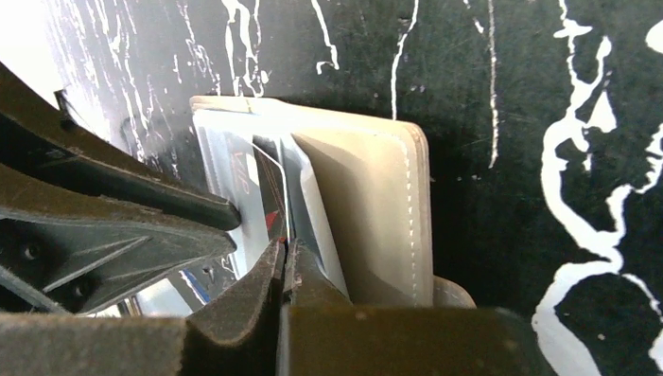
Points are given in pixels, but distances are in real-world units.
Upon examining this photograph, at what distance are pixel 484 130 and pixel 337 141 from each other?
0.141ft

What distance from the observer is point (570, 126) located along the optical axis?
0.081 m

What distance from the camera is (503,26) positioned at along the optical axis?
8.4 cm

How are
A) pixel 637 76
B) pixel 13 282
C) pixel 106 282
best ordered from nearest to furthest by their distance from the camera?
pixel 637 76 < pixel 13 282 < pixel 106 282

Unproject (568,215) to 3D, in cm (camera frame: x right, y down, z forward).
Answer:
(4.9, 0.6, 8.6)

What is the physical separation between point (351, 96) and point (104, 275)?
139mm

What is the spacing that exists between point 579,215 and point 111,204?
15.5cm

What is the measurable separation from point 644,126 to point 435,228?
5.5 centimetres

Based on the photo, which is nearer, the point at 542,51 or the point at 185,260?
the point at 542,51

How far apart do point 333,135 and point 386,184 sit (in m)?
0.023

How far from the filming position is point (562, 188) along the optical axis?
0.281ft

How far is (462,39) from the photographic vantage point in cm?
9.2

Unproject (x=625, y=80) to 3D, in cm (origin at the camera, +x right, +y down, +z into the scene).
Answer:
(5.0, -1.8, 7.2)

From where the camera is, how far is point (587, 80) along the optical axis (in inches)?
2.99

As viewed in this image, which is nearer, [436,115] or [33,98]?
[436,115]

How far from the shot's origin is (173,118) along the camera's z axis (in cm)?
25.7

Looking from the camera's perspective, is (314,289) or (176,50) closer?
(314,289)

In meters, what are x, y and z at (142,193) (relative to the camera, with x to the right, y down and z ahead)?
(-0.084, 0.003, 0.177)

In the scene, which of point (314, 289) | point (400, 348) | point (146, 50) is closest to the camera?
point (400, 348)

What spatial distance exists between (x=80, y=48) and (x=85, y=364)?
47.5 cm

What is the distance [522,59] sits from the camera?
8.3cm

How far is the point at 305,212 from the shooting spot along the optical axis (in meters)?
0.136

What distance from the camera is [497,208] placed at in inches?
3.89
